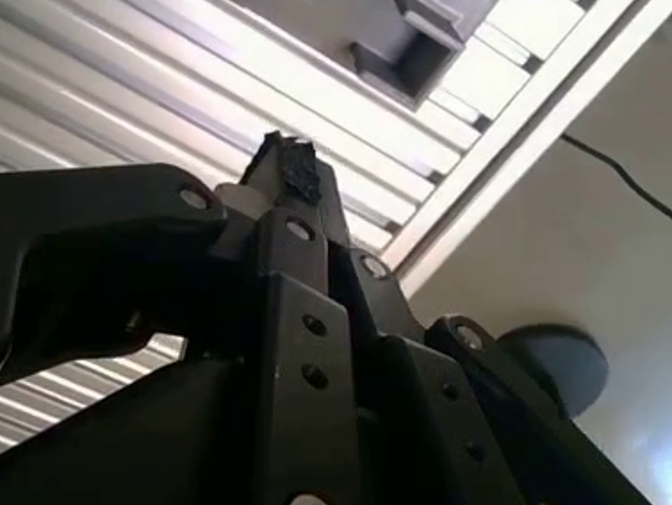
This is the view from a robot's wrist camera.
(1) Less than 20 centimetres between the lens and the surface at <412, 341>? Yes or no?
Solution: yes
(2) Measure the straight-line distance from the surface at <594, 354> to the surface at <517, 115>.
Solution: roughly 135.3 centimetres
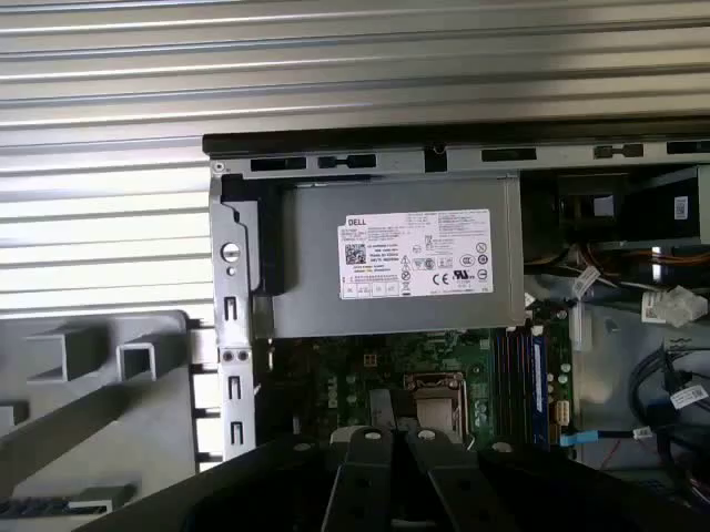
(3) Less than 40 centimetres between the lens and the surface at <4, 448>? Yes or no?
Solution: yes
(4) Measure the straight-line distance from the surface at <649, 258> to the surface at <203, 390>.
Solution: roughly 40.1 centimetres
